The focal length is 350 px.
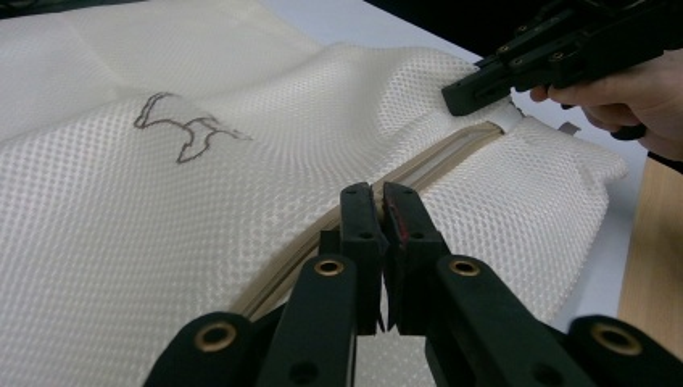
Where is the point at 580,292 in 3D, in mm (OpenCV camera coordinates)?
(174, 72, 253)

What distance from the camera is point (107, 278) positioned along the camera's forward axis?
19.3 centimetres

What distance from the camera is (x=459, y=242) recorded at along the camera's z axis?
176 millimetres

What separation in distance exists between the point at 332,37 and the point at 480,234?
31.2 cm

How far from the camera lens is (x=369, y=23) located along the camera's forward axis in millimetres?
447

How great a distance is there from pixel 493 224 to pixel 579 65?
12.2 centimetres

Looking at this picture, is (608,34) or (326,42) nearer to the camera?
(608,34)

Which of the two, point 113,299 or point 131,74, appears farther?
point 131,74

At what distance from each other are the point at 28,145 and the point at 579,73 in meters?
0.332

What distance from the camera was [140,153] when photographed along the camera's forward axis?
230 millimetres

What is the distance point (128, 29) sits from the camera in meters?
0.349

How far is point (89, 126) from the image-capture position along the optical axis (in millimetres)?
220

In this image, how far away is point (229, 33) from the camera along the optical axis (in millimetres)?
373

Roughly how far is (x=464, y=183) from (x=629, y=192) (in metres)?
0.251

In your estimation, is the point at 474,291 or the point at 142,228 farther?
the point at 142,228

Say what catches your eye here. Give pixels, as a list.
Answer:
- mesh (121,242)

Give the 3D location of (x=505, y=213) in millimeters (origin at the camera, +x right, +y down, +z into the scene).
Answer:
(89, 11, 191)

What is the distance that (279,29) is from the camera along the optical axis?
1.296ft
